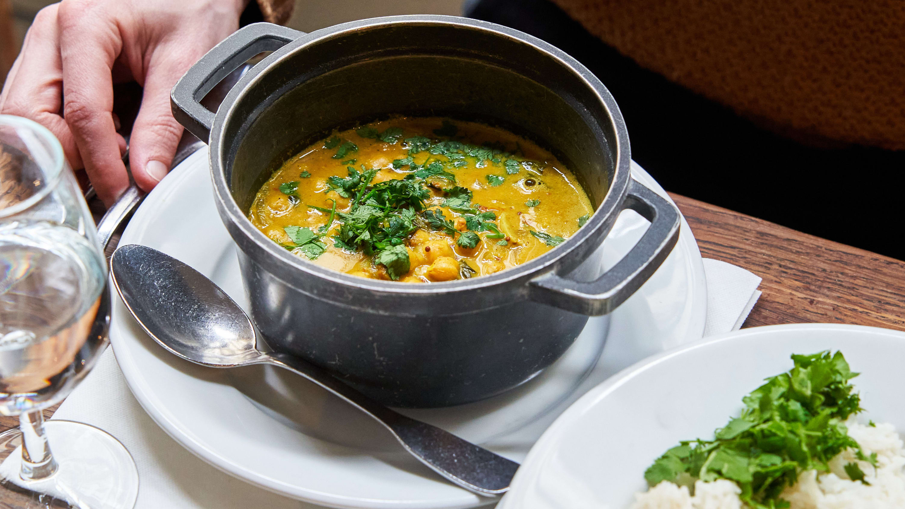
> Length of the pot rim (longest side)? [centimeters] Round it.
15 cm
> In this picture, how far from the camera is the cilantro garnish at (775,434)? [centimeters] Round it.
44 cm
